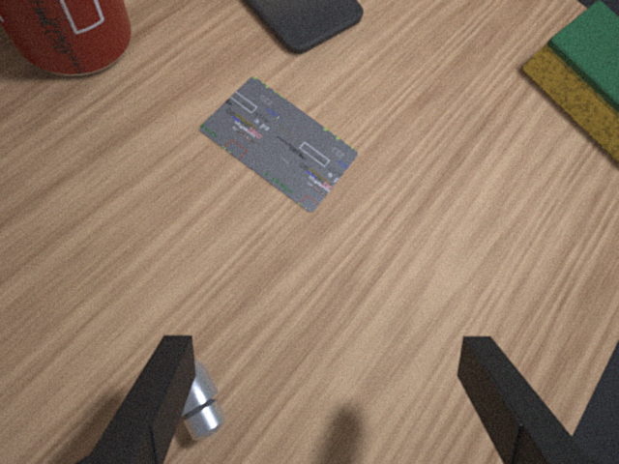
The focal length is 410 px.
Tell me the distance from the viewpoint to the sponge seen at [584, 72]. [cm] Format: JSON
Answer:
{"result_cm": 28.0}
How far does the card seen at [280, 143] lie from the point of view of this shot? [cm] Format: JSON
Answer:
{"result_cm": 25.4}
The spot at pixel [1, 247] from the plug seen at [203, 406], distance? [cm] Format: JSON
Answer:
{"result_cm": 13.0}
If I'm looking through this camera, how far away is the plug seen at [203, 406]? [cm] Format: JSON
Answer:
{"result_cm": 18.5}
